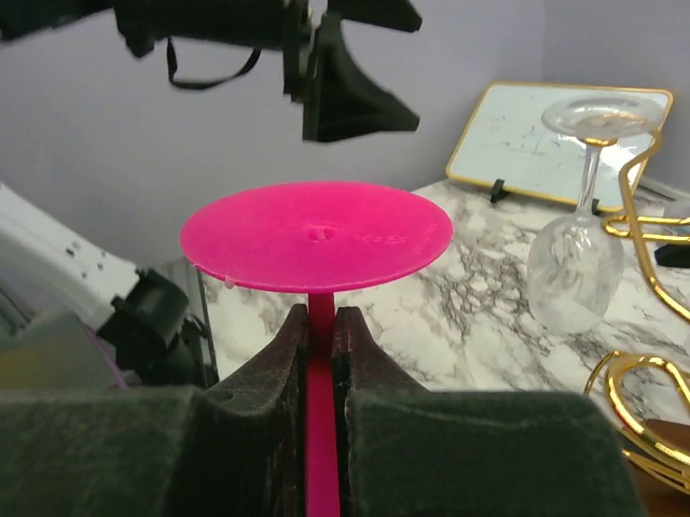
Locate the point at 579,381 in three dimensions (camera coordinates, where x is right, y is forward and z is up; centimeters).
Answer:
(23.8, 43.1, -12.4)

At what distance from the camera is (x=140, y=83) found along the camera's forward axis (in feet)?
1.971

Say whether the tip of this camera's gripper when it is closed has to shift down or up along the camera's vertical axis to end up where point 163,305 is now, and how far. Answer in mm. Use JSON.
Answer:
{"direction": "down", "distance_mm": 30}

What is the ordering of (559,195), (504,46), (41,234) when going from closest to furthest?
(41,234) → (559,195) → (504,46)

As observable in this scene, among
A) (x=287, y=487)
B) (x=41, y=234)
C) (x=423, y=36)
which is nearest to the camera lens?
(x=287, y=487)

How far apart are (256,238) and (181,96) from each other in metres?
0.608

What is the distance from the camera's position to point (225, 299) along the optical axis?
0.649m

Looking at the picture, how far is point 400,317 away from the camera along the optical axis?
1.806 feet

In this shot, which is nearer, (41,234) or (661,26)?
(41,234)

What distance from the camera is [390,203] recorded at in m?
0.133

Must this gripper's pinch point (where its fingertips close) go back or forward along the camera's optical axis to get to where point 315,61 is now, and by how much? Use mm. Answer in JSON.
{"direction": "forward", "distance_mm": 111}

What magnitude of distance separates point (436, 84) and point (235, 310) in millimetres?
529

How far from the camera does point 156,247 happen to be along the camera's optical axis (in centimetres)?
73.1

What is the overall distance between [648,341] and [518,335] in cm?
13.2

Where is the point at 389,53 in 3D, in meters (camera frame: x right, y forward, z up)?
(0.072, 0.707, 0.347)

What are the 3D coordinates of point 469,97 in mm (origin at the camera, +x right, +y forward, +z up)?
(233, 804, 310)

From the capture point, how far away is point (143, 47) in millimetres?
279

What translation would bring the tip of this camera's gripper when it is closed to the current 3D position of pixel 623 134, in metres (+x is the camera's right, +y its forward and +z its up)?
(0.181, 0.116, 0.098)

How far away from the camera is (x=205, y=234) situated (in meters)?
0.115

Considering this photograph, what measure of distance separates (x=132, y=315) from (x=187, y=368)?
106 millimetres

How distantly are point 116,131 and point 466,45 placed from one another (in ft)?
1.964

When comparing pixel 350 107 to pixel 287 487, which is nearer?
pixel 287 487

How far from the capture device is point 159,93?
2.017 ft

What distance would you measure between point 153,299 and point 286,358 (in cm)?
39.8

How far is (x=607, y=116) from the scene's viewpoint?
280mm

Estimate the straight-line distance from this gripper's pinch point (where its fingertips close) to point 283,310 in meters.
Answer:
0.465

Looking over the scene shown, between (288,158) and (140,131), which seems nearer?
(140,131)
